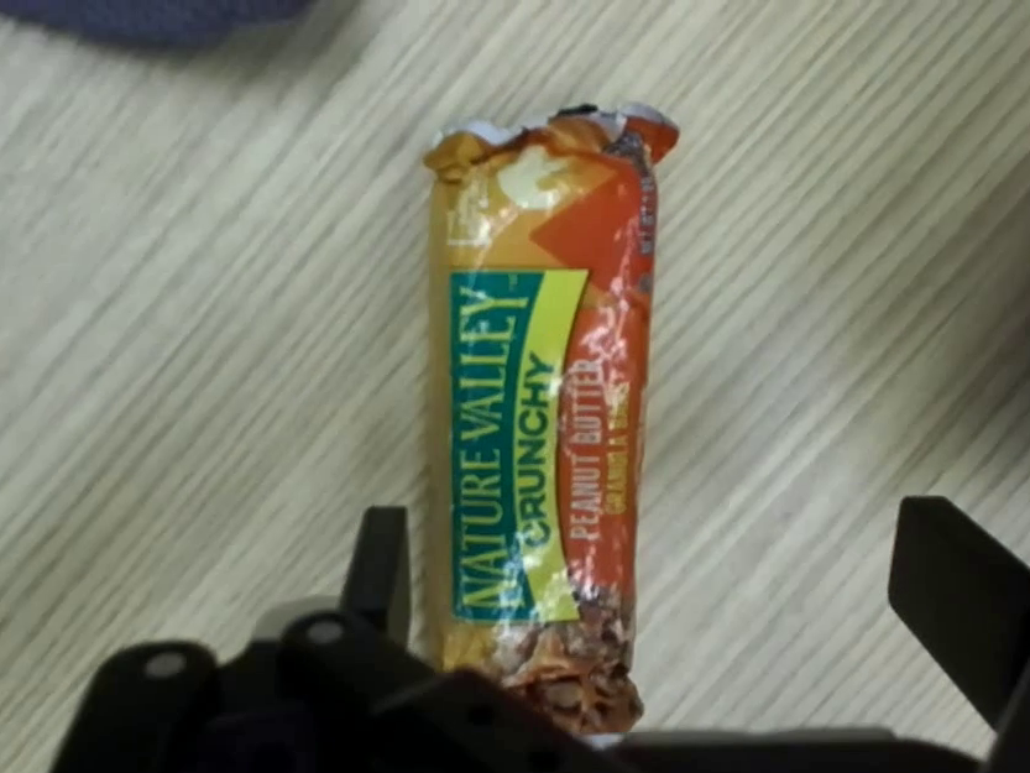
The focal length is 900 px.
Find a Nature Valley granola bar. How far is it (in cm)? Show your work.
Location: (536, 370)
Edges: (429, 407), (641, 421)
Span in pixels = √((641 − 429)² + (421 − 407)²) = 212 px
True span ≈ 4.0 cm
Depth = focal length × true span / span in pixels = 900 × 4.0 / 212 = 17.0 cm
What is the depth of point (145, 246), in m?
0.178
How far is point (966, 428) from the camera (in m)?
0.204
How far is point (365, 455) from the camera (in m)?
0.190
